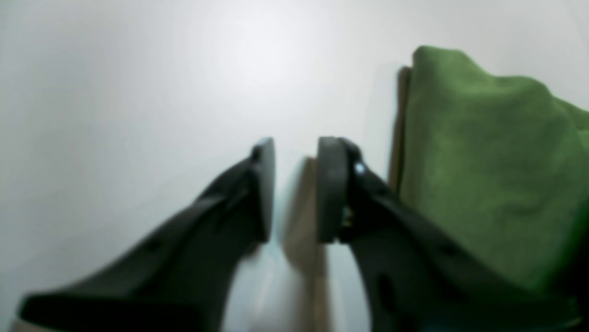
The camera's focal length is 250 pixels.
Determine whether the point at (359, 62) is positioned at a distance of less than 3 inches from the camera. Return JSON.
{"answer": false}

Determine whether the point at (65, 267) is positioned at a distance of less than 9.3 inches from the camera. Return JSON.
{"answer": true}

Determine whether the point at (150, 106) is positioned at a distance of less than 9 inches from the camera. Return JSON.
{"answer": true}

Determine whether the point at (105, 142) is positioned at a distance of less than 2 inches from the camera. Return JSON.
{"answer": false}

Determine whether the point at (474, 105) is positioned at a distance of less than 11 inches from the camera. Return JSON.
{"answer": true}

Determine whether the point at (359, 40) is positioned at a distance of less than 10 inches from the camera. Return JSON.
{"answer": true}

